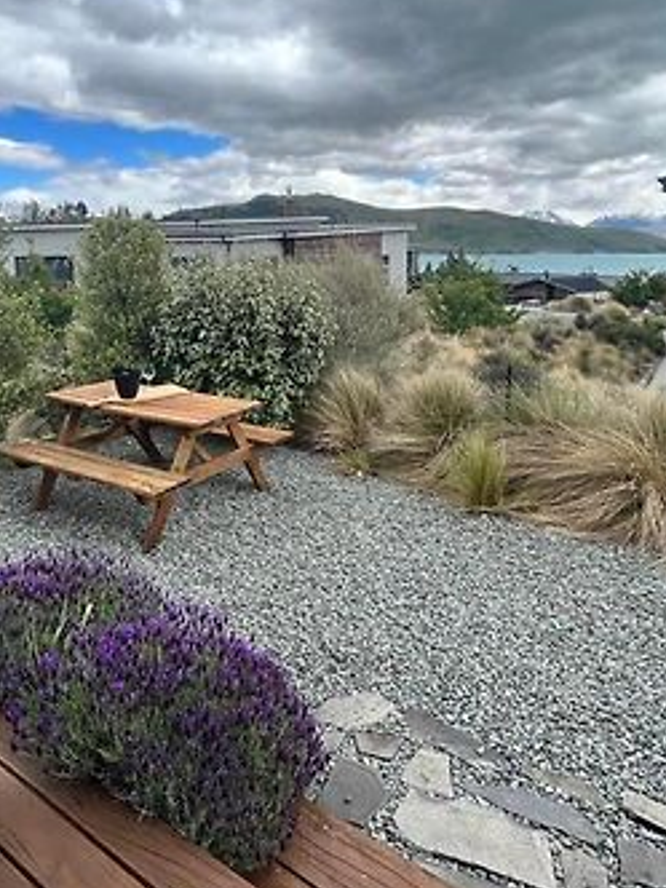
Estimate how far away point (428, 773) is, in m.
1.835
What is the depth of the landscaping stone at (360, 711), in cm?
210.7
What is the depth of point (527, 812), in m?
1.710
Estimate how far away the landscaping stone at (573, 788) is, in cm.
180.3
